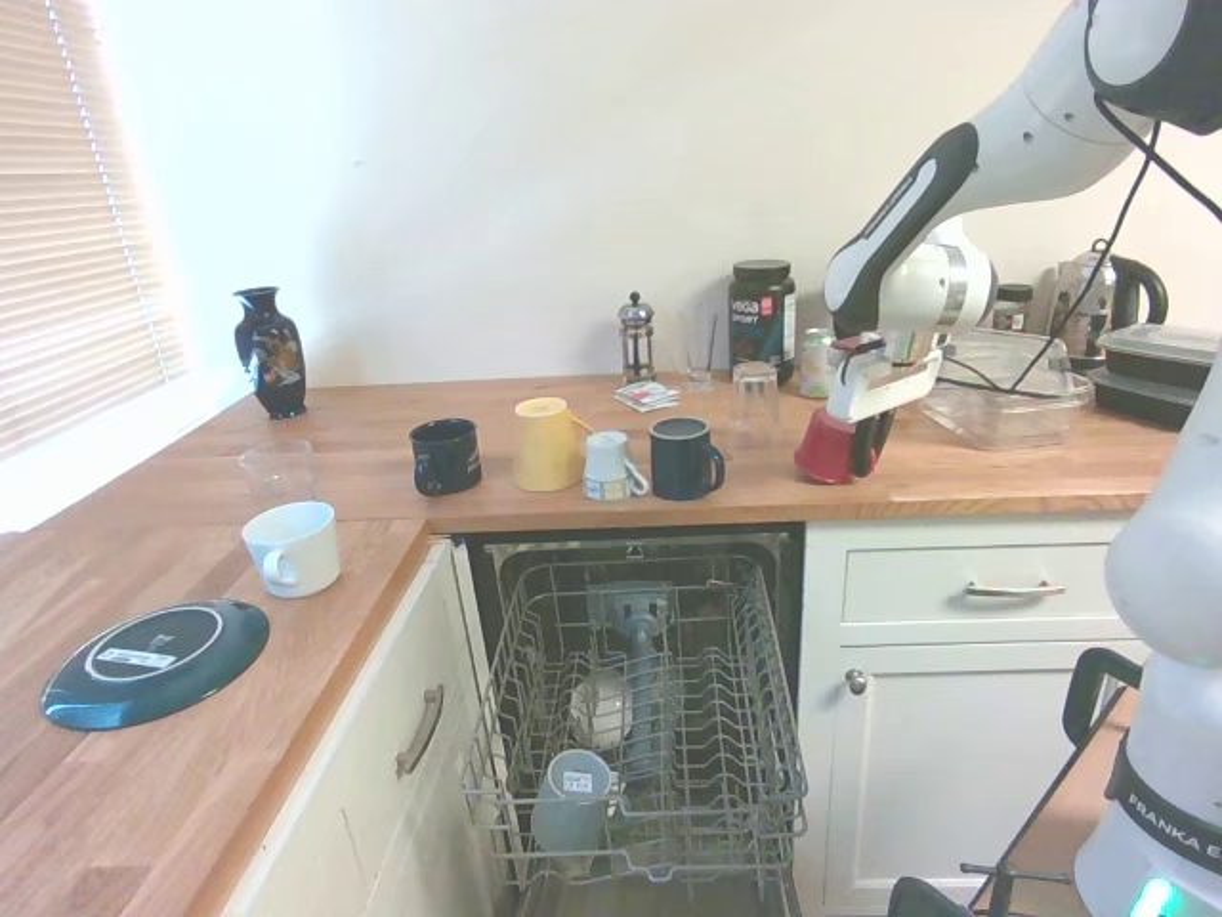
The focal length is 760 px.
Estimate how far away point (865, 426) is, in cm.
99.0
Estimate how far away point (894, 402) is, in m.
0.979
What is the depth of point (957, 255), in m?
0.801
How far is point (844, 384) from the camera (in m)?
0.913
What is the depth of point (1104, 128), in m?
0.568
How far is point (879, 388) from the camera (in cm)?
94.1
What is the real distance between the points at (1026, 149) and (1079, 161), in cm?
4.0
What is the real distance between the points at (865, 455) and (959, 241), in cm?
30.0
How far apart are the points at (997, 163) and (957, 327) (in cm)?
22.1
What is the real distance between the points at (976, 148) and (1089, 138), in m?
0.084
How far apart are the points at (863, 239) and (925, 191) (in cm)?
9.8
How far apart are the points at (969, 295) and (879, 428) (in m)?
0.243
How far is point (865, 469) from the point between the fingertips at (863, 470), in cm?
1.9
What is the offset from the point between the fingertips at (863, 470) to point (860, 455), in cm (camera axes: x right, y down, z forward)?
-1.2, -2.1, -2.0
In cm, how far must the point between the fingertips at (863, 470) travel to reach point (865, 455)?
3.6
